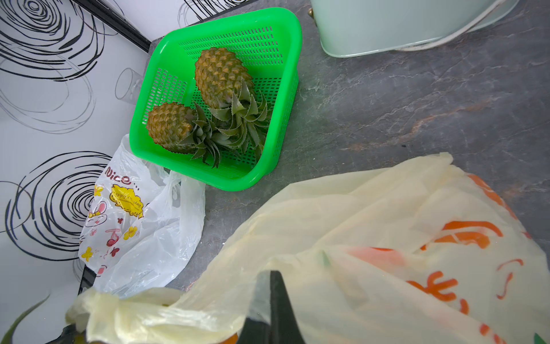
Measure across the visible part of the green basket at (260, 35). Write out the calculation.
Actual size ~ 26.6 cm
Edge pixels: (195, 178), (237, 15)
Size in pixels = sqrt((237 - 195)**2 + (178 - 15)**2) = 168 px
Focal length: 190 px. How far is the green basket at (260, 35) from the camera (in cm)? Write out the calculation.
Distance = focal length * actual size / size in pixels = 190 * 26.6 / 168 = 30.1 cm
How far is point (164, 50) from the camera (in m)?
0.44
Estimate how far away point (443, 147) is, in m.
0.24
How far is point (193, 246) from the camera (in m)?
0.41
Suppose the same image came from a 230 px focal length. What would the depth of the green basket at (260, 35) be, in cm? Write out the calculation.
Distance = focal length * actual size / size in pixels = 230 * 26.6 / 168 = 36.4 cm
